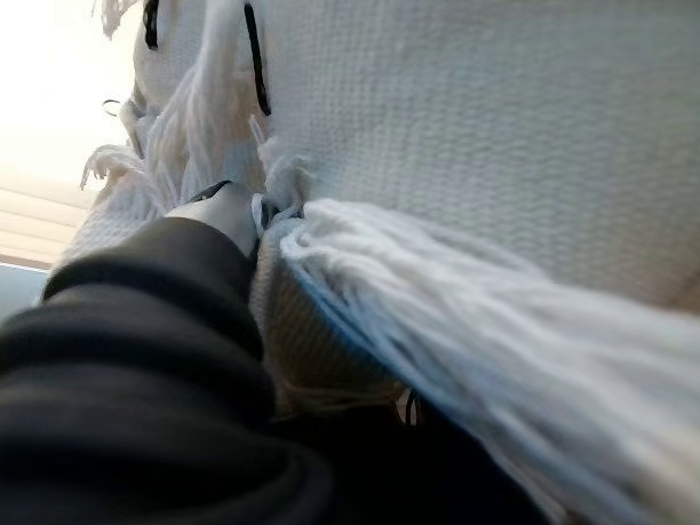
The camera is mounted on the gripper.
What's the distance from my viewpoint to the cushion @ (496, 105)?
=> Around 0.078 m
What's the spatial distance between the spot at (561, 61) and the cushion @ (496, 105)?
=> Around 0.013 m
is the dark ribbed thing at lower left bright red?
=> No, it's black.
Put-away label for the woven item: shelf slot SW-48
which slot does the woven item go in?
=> Shelf slot SW-48
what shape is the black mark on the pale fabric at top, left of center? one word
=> Elongated
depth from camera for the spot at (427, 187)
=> Around 0.085 m
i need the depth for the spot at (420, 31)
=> Around 0.080 m
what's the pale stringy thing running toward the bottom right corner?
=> It's a tassel of loose white yarn.
